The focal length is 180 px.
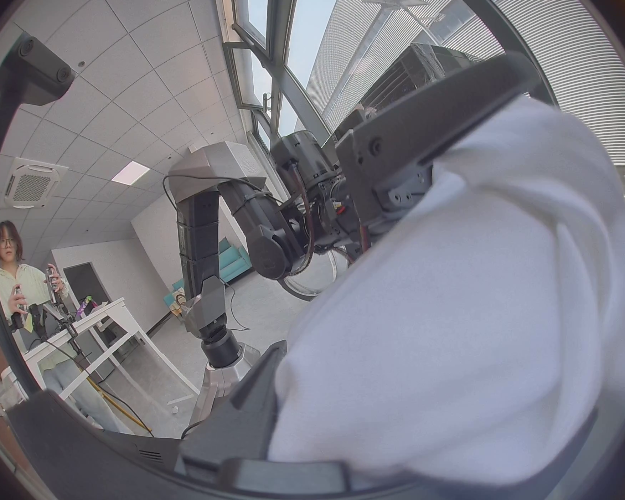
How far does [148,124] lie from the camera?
178.2 centimetres

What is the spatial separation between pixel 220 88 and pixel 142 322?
18.663ft

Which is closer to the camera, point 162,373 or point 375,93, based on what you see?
point 375,93

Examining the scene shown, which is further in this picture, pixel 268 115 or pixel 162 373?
pixel 268 115

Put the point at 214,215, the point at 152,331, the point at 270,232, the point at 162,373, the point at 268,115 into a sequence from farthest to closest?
the point at 152,331 → the point at 268,115 → the point at 162,373 → the point at 214,215 → the point at 270,232

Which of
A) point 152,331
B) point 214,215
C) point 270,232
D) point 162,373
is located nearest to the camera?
point 270,232

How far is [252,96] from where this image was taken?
246.1 cm

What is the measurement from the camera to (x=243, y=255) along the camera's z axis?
4.13 m

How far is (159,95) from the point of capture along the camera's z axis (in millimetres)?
1490

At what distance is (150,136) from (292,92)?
2.55 metres

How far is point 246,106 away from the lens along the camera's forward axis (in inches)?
101.68

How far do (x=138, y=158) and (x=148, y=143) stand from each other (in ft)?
1.28

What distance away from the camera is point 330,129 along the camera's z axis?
4.833 feet

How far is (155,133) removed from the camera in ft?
6.73

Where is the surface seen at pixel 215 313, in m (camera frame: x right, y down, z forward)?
(-0.199, 0.134, 0.341)

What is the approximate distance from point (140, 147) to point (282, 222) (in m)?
3.77

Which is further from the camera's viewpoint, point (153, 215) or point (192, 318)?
point (153, 215)

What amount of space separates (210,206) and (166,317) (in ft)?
19.87

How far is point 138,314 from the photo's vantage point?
359.4 cm

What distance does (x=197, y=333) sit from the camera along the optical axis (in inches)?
12.93

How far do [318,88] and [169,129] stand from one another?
271.5cm

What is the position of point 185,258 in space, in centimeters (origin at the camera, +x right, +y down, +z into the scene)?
(-21.2, 1.6, 26.8)

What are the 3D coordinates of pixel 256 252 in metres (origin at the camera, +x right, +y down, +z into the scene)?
(-0.064, 0.003, 0.205)
